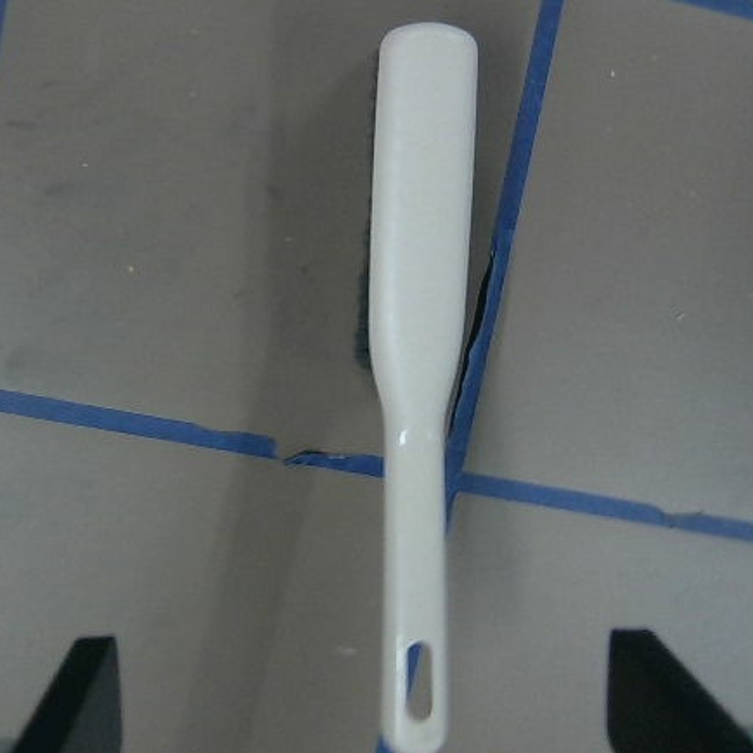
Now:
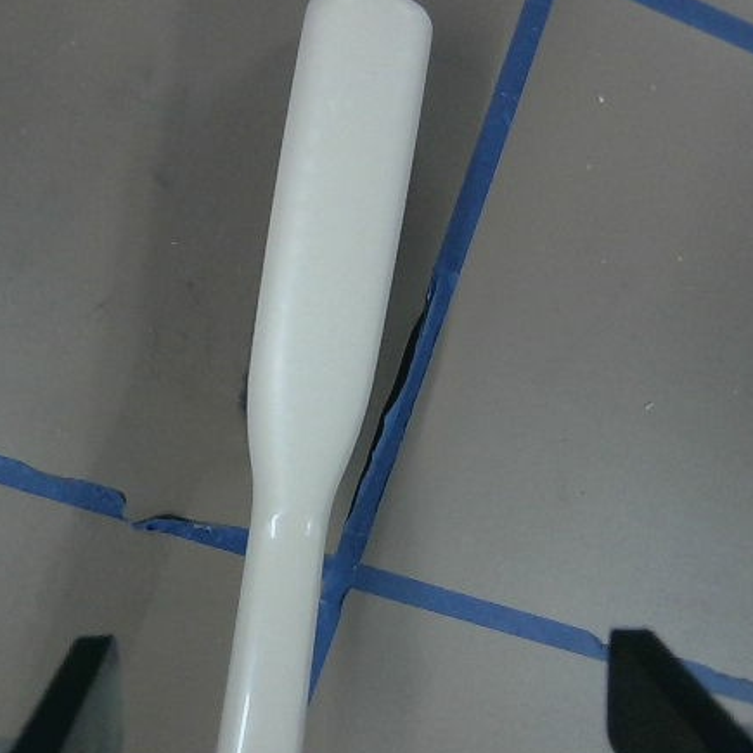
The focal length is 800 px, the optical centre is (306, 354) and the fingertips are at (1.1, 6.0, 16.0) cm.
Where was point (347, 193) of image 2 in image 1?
[428, 184]
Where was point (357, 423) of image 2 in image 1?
[456, 357]
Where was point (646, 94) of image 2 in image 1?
[649, 64]
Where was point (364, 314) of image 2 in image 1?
[452, 273]
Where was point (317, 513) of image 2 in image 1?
[435, 428]
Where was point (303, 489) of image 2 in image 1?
[422, 411]
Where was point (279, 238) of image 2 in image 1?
[380, 224]
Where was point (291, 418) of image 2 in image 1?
[407, 359]
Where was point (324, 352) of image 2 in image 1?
[426, 307]
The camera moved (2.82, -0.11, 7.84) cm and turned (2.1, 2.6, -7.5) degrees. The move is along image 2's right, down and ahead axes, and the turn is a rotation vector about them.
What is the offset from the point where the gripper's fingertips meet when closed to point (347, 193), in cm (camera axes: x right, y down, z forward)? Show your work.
Match in image 1: (428, 184)
Lens distortion: small
With the camera's turn undone = (428, 184) rotated by (-2.1, -2.6, 7.5) degrees = (409, 230)
Disparity in x = 409 − 347 = 62 px
Pixels from centre = 409 − 306 = 103 px
Depth = (focal length × move right − pixels from centre × move ahead) / disparity = (800 × 2.82 − 103 × 7.84) / 62 = (2256 − 807.52) / 62 = 1448.48 / 62 = 23.4 cm
Right of the camera = (x − centre x) × depth / focal length = (347 − 306) × 23.4 / 800 = 1.2 cm
Down from the camera = (y − centre y) × depth / focal length = (193 − 354) × 23.4 / 800 = -4.7 cm
Offset = (right, down, depth) − fingertips = (1.2, -4.7, 23.4) − (1.1, 6.0, 16.0) = (0.1, -10.7, 7.4) cm
If I closed now, would that point be between the fingertips? no
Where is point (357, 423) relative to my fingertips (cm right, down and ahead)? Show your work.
Match in image 1: (456, 357)
Lens distortion: small
With the camera's turn undone = (456, 357) rotated by (-2.1, -2.6, 7.5) degrees = (415, 403)
Disparity in x = 415 − 357 = 58 px
Pixels from centre = 415 − 306 = 109 px
Depth = (focal length × move right − pixels from centre × move ahead) / disparity = (800 × 2.82 − 109 × 7.84) / 58 = (2256 − 854.56) / 58 = 1401.44 / 58 = 24.2 cm
Right of the camera = (x − centre x) × depth / focal length = (357 − 306) × 24.2 / 800 = 1.5 cm
Down from the camera = (y − centre y) × depth / focal length = (423 − 354) × 24.2 / 800 = 2.1 cm
Offset = (right, down, depth) − fingertips = (1.5, 2.1, 24.2) − (1.1, 6.0, 16.0) = (0.4, -3.9, 8.2) cm
If I closed now, would that point be between the fingertips? no
